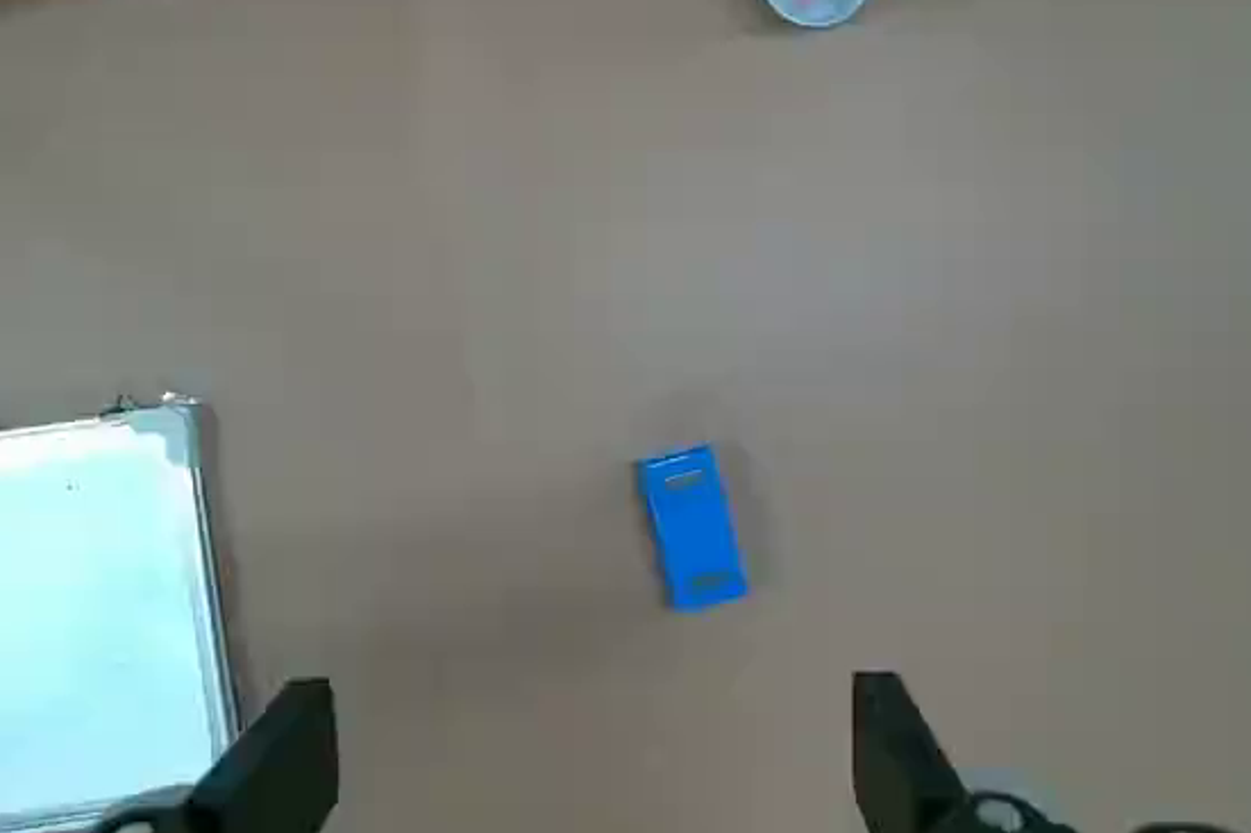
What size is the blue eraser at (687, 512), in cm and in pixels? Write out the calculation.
Actual span: about 10.9 cm
Edge pixels: (672, 452), (710, 604)
Span in pixels = sqrt((710 - 672)^2 + (604 - 452)^2) = 157 px
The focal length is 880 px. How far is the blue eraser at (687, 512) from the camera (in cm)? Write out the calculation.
Depth = focal length * actual span / span in pixels = 880 * 10.9 / 157 = 61.1 cm
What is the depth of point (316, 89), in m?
0.642
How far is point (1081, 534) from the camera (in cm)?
63.9
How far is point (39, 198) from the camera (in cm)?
64.4
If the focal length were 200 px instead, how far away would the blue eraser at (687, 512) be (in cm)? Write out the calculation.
Depth = focal length * actual span / span in pixels = 200 * 10.9 / 157 = 13.9 cm
